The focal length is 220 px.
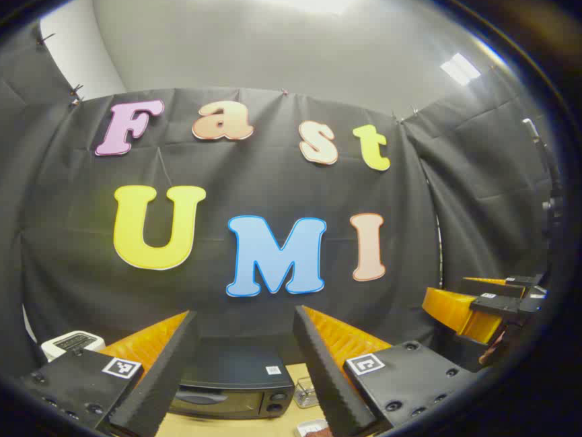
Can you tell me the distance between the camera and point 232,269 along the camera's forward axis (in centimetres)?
68.4

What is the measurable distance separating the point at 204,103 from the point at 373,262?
3.564 feet

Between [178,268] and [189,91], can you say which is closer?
[178,268]

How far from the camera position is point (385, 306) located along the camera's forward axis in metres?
0.842

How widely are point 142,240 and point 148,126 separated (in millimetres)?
563

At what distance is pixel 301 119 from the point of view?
90.9 cm

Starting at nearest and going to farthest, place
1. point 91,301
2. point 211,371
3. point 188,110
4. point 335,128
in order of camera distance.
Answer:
point 211,371 → point 91,301 → point 188,110 → point 335,128

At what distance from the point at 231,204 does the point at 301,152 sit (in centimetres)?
38.7

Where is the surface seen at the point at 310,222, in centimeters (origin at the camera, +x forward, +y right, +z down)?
(80.8, 7.4, 1.7)

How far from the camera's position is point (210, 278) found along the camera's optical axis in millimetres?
653

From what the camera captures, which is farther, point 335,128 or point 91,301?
point 335,128

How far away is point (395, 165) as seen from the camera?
1.031m

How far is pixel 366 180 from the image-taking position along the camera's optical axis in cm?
94.6

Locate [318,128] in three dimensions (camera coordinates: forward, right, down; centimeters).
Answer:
(92.2, 14.7, -46.5)

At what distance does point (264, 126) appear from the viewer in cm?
84.6

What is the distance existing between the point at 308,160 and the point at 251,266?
0.529m

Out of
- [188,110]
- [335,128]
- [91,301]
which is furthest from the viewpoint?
[335,128]

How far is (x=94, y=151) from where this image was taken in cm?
59.0

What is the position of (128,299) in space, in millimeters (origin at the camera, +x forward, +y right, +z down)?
(533, -538, 331)

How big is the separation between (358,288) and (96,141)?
4.433 feet

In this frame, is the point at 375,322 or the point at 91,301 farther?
the point at 375,322

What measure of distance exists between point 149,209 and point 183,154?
0.277 metres

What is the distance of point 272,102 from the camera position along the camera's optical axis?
2.876 ft
